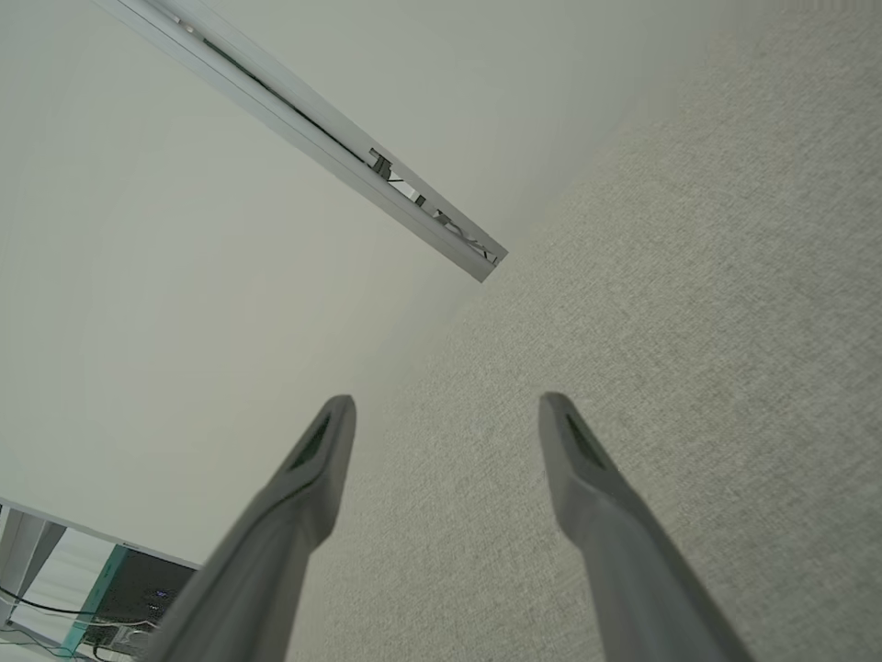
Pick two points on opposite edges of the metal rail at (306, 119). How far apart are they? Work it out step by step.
Physical span ≈ 7.3 cm
Edge pixels: (290, 142), (322, 97)
Span in the image = √((322 − 290)² + (142 − 97)²) = 55 px
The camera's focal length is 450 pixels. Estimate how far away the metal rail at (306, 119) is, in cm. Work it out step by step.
Depth = focal length × physical span ÷ span in the image = 450 × 7.3 ÷ 55 = 59.7 cm
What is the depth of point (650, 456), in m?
0.18
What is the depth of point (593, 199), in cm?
33.5
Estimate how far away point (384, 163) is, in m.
0.65
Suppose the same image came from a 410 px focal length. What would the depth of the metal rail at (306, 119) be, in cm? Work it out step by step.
Depth = focal length × physical span ÷ span in the image = 410 × 7.3 ÷ 55 = 54.4 cm
